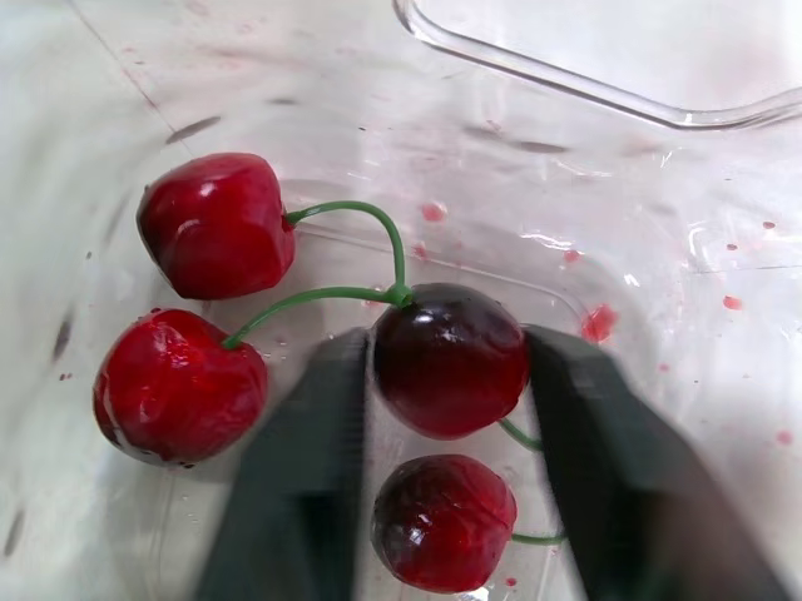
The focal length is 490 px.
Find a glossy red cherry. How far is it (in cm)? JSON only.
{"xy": [216, 231], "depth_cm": 9.8}
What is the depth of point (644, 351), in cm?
13.5
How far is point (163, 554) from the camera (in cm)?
11.6
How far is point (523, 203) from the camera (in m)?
0.133
